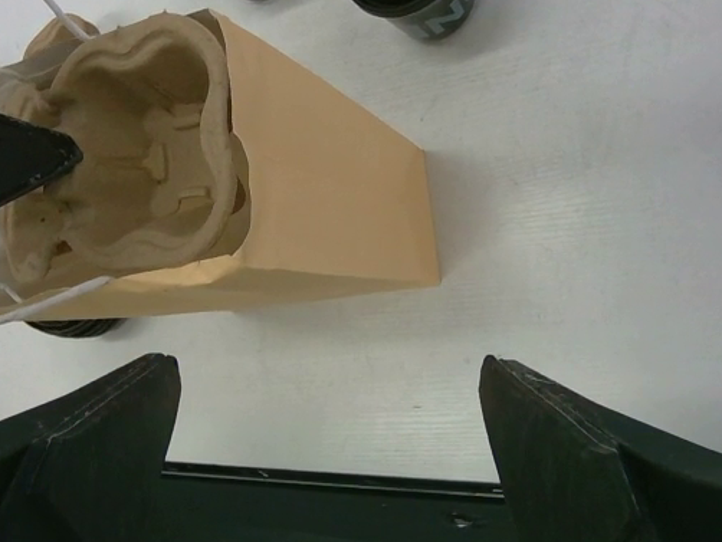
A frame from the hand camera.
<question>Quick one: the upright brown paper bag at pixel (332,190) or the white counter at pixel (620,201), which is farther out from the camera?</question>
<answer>white counter</answer>
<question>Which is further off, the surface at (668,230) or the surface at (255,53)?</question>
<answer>surface at (668,230)</answer>
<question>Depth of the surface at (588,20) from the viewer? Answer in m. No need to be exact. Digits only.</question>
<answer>0.41</answer>
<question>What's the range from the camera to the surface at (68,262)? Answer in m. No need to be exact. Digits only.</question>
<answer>0.26</answer>
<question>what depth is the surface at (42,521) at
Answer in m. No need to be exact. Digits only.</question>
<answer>0.07</answer>
